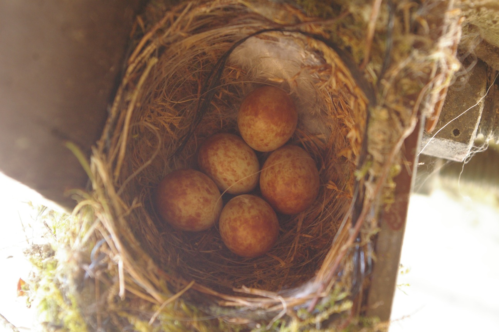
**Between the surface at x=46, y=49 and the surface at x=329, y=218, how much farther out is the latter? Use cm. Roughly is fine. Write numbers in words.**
three centimetres

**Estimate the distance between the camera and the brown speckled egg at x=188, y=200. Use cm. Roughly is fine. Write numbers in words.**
ten centimetres

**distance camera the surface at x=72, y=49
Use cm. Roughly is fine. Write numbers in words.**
seven centimetres

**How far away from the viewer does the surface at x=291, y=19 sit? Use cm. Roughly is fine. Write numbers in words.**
eight centimetres

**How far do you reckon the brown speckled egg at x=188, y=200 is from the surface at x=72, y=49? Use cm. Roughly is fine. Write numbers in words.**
four centimetres

